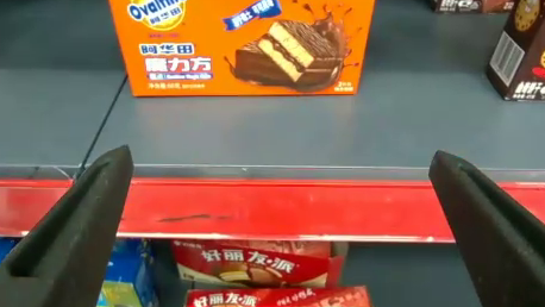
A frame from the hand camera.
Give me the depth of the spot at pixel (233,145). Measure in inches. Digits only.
10.9
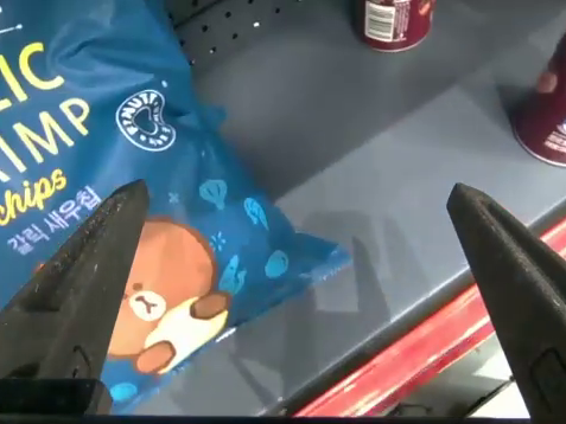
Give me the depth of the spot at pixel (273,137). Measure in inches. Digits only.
13.2
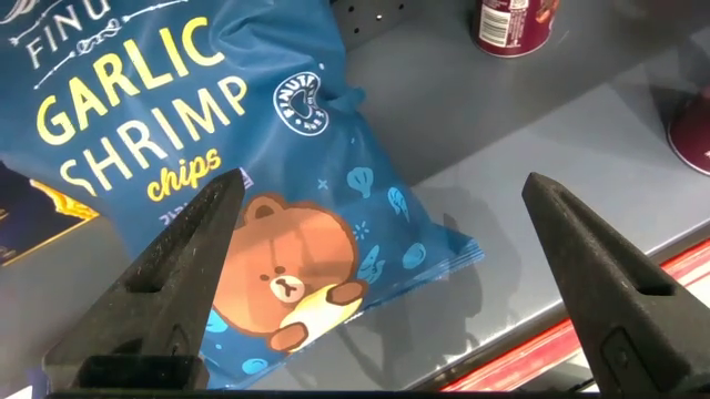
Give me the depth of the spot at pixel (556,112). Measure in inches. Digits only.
11.5
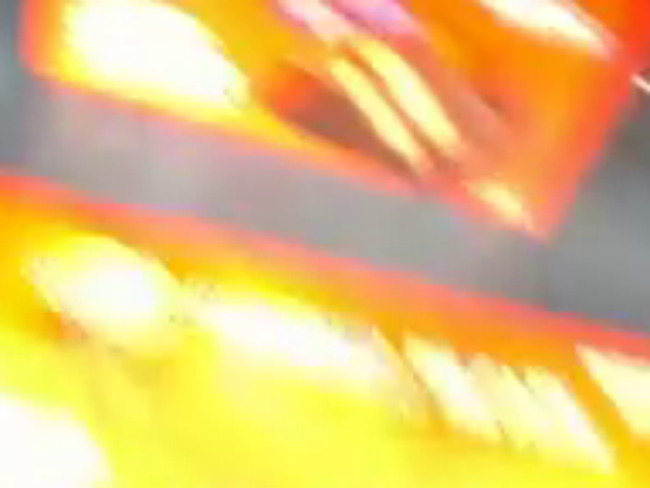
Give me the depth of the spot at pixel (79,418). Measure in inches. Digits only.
8.8
